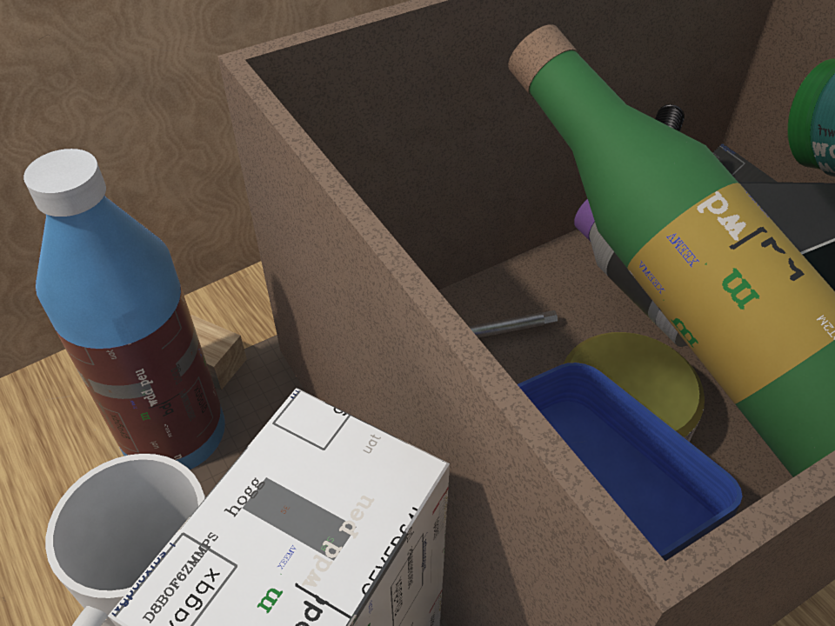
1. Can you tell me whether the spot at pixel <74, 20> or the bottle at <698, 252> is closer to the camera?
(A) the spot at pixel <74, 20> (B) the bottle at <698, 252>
(B)
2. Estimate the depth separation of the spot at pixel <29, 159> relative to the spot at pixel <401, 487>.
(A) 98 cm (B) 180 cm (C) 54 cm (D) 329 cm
(C)
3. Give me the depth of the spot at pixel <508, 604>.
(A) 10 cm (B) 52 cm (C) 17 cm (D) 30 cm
(D)
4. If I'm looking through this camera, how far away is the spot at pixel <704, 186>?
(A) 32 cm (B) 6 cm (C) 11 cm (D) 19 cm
(A)
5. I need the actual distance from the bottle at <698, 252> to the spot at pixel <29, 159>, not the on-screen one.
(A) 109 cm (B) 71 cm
(B)
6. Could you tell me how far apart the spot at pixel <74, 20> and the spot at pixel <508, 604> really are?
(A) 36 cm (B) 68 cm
(B)
